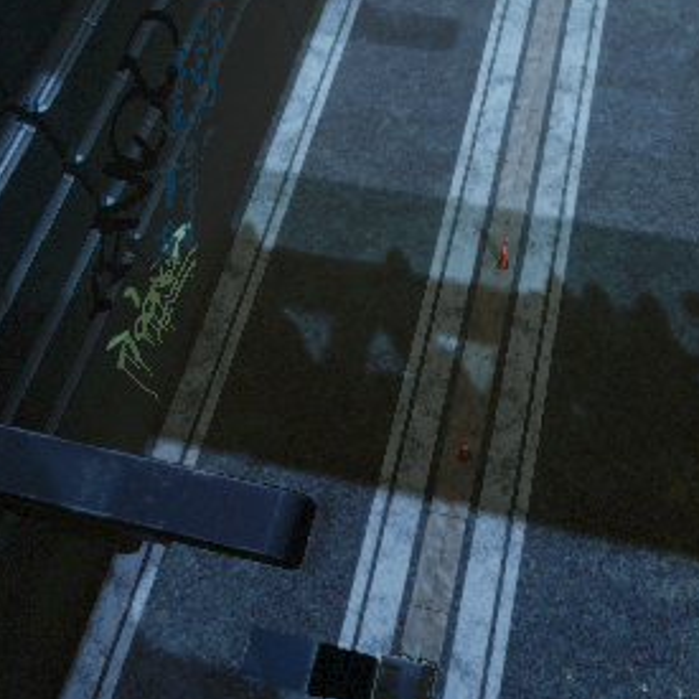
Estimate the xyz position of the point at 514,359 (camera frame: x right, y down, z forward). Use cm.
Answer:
(268, 9, 1302)

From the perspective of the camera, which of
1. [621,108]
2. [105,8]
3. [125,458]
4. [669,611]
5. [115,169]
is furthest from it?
[621,108]

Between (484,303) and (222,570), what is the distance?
18.4 ft

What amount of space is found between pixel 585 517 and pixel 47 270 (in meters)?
8.00

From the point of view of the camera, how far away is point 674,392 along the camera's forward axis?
1246 centimetres

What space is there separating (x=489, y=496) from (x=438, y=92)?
7.58 m

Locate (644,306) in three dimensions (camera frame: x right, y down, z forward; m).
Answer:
(4.87, -0.75, 13.01)

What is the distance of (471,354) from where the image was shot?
43.1 ft

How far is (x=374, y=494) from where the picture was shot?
12618 mm

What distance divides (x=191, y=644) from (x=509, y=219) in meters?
8.07

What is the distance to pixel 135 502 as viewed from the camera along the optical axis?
7.90 meters

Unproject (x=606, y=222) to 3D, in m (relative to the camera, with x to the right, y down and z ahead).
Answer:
(4.49, -2.24, 13.62)

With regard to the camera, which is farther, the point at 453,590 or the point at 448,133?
the point at 448,133

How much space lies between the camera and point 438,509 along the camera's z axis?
12.4 metres

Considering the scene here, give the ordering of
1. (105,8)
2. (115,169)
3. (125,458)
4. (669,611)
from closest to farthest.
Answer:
(125,458) < (105,8) < (115,169) < (669,611)

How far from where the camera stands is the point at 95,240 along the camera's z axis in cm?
1014

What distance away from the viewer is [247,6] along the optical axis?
12.6m

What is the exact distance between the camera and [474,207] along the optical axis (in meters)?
14.1

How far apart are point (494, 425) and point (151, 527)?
20.8 feet

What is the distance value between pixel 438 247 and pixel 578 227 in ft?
8.07

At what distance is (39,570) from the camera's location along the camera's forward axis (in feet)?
37.0

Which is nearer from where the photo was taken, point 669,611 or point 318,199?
point 669,611
